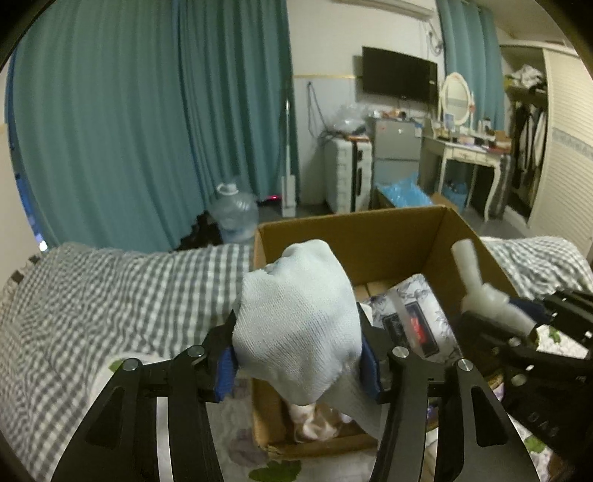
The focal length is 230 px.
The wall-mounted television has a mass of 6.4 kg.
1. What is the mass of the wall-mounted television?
The wall-mounted television has a mass of 6.4 kg.
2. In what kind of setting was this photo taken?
The photo appears to have been taken in a bedroom, above a bed with checkered bedding.
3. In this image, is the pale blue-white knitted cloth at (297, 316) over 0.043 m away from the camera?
yes
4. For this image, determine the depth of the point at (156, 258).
0.371 m
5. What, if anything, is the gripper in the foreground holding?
The gripper is holding a bunched, pale whitish cloth item.
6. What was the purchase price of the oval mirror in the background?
The price of the mirror cannot be determined from the photo.
